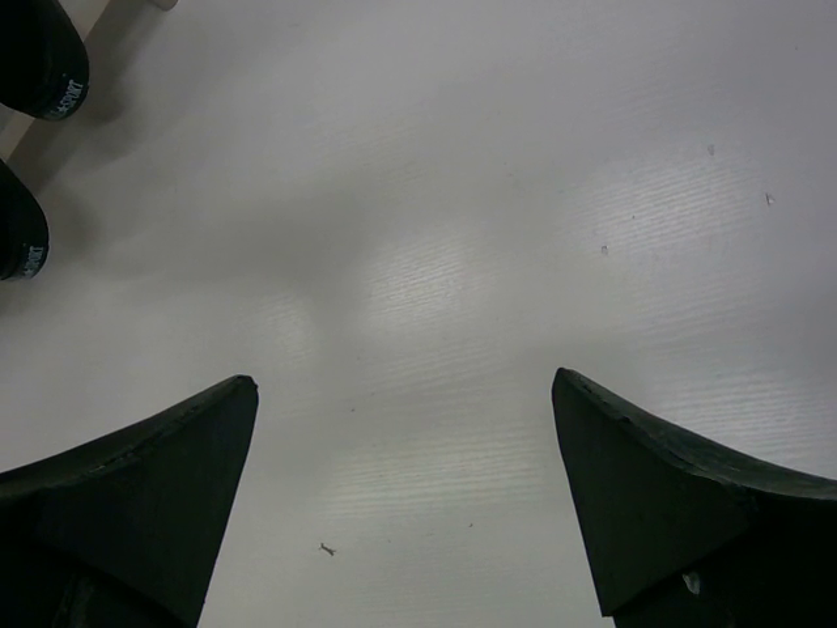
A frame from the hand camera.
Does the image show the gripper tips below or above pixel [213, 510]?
above
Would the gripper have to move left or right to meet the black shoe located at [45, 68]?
left
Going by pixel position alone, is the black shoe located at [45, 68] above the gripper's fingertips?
yes
